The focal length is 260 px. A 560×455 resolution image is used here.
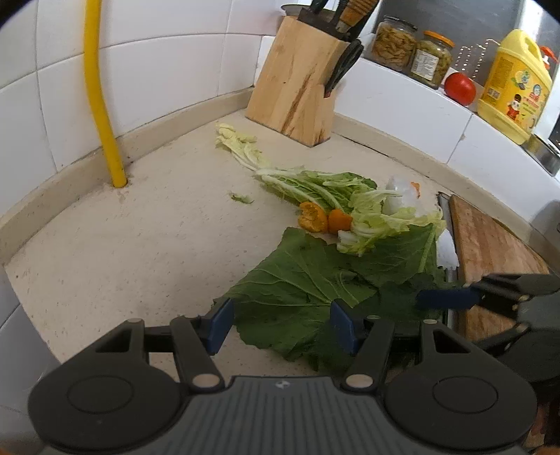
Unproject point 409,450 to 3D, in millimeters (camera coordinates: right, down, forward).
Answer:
(25, 41, 34)

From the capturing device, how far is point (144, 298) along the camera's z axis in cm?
18.9

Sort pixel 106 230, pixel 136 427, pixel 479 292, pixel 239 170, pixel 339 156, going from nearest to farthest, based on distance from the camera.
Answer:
pixel 136 427 → pixel 479 292 → pixel 106 230 → pixel 239 170 → pixel 339 156

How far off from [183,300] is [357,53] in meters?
0.410

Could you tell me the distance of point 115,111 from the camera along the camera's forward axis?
0.250m

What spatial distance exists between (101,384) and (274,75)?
45.6 centimetres

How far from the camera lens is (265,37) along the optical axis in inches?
16.63

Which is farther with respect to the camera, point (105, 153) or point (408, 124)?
point (408, 124)

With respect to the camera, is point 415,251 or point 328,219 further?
point 328,219

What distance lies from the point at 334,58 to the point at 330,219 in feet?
0.828

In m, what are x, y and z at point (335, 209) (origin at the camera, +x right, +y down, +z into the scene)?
(0.054, -0.033, 0.263)

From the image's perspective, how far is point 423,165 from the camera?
17.54 inches

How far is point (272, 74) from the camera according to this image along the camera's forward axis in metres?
0.373

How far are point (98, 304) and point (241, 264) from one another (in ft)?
0.440

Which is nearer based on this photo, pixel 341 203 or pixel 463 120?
pixel 341 203

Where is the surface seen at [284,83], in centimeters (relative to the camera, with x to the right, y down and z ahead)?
(0.4, -26.2, 37.4)

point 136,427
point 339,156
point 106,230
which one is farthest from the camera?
point 339,156

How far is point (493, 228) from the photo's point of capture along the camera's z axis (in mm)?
345

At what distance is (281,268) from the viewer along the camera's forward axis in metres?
0.213

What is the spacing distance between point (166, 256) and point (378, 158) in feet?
1.345

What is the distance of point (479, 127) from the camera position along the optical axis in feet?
1.158

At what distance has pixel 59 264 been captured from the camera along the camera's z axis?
7.23 inches

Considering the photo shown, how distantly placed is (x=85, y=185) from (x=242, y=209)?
200 mm
